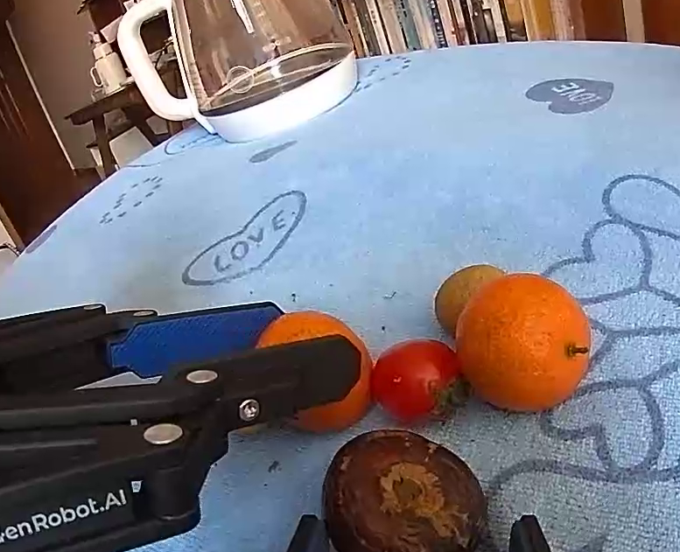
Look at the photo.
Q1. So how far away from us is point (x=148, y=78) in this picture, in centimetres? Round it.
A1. 48 cm

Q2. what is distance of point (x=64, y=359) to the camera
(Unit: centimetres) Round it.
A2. 15 cm

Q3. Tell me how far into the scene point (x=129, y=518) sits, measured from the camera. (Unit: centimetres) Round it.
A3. 8 cm

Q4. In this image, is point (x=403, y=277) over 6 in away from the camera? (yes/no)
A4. yes

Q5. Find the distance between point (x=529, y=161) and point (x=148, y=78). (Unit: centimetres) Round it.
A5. 38 cm

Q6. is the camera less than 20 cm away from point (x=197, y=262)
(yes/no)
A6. no

